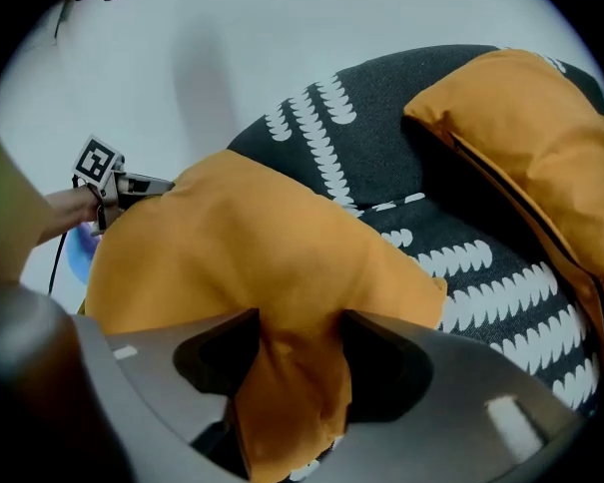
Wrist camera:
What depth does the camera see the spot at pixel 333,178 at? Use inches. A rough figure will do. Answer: 12 in.
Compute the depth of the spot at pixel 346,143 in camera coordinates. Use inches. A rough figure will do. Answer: 10 in.
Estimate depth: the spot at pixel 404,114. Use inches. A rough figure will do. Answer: 7 in.
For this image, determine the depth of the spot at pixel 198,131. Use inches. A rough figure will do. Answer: 14 in.
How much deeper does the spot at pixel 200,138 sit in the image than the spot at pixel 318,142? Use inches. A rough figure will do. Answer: 4 in.
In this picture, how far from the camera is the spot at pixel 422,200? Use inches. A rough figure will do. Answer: 10 in.
